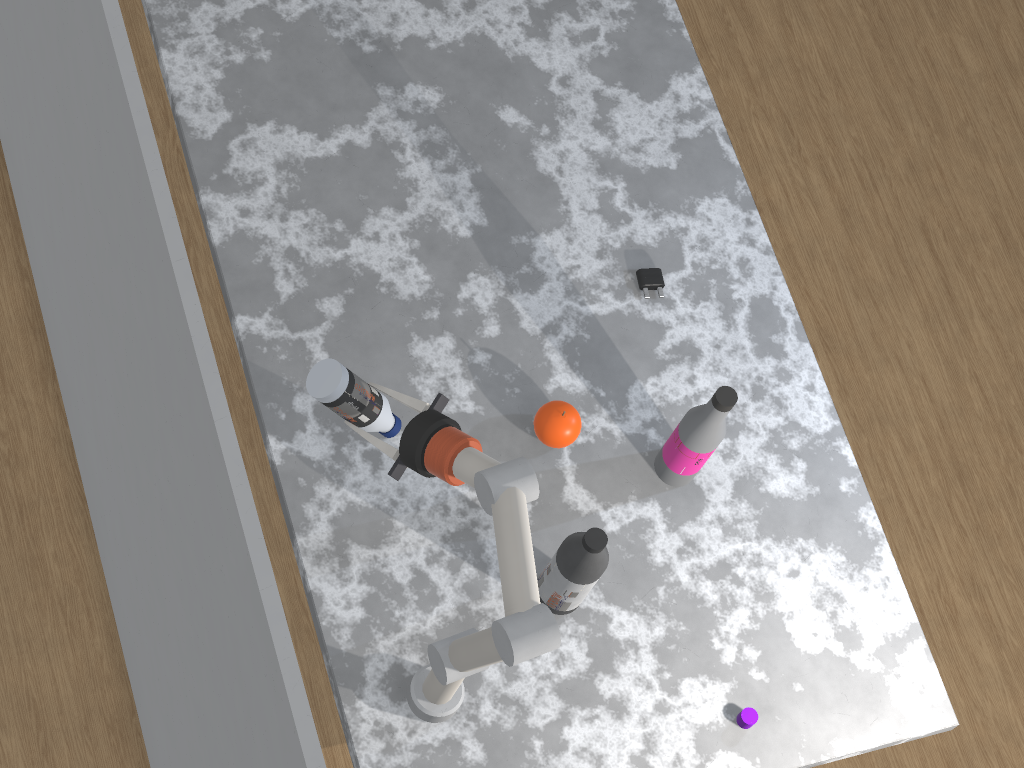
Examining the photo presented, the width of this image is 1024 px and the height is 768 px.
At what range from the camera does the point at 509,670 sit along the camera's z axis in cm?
266.3

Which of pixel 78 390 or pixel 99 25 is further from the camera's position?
pixel 78 390

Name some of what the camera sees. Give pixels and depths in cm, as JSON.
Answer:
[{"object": "bottle", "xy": [573, 570], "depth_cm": 258.9}, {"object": "plug", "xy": [650, 281], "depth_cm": 295.0}]

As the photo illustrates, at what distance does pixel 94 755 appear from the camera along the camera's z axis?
11.065 feet

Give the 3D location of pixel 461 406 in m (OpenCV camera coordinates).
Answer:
(-0.069, 0.031, 2.814)

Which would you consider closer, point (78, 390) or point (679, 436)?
point (679, 436)

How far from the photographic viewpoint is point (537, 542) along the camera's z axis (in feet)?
9.03

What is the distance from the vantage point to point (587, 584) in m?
2.61

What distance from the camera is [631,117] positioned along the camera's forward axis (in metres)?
3.09

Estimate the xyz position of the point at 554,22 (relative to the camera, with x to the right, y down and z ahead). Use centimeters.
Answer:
(6.5, -55.2, 313.5)

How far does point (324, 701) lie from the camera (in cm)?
349.9

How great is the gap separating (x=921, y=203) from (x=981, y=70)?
397mm

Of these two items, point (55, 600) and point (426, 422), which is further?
point (55, 600)

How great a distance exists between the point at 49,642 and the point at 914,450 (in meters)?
1.67

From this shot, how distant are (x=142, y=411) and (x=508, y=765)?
2.264 feet

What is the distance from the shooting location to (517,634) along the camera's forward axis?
2.21 metres

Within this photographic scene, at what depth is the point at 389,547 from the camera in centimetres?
270.1

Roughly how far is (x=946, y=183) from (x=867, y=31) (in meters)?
0.39
